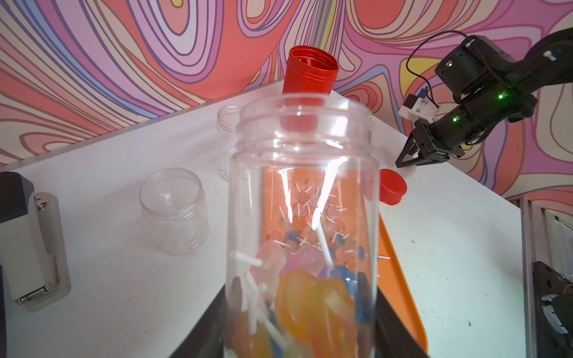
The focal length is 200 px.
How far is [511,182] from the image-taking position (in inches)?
20.74

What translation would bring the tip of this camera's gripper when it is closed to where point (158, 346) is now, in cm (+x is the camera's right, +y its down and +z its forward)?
(-13.8, 12.1, 11.9)

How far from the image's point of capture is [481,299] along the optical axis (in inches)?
12.70

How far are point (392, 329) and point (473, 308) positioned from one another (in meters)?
0.38

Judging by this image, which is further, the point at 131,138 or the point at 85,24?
the point at 131,138

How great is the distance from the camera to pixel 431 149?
0.37 meters

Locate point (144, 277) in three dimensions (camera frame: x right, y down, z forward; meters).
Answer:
(-0.179, 0.119, 0.250)

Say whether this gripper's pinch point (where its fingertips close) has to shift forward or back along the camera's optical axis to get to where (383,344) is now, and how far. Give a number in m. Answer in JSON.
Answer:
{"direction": "back", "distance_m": 0.029}

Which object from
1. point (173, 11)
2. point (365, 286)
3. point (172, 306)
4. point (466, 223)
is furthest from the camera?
point (466, 223)

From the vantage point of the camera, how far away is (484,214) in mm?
449

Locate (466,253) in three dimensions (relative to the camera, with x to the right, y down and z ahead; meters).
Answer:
(0.334, 0.136, 0.373)

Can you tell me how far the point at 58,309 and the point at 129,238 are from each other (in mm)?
85

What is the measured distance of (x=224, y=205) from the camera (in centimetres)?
33.5

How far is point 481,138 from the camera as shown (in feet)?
1.12

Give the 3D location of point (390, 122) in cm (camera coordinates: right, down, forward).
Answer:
(34.5, -16.8, 67.1)

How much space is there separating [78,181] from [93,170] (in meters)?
0.02

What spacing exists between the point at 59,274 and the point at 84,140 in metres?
0.25

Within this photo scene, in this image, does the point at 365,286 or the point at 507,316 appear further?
the point at 507,316

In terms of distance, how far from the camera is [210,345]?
0.06 metres

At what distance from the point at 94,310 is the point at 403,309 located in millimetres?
388

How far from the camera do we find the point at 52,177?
12.00 inches

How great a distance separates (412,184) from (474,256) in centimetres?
16.4

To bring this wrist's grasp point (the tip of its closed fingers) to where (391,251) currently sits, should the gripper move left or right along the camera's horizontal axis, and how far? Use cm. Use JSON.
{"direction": "right", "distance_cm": 17.1}

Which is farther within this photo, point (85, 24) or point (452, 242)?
point (452, 242)

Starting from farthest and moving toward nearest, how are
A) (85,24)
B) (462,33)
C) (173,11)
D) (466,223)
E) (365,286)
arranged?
(462,33) → (466,223) → (173,11) → (85,24) → (365,286)

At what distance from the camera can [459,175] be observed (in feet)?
1.71

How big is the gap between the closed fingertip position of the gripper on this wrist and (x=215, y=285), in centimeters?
20.7
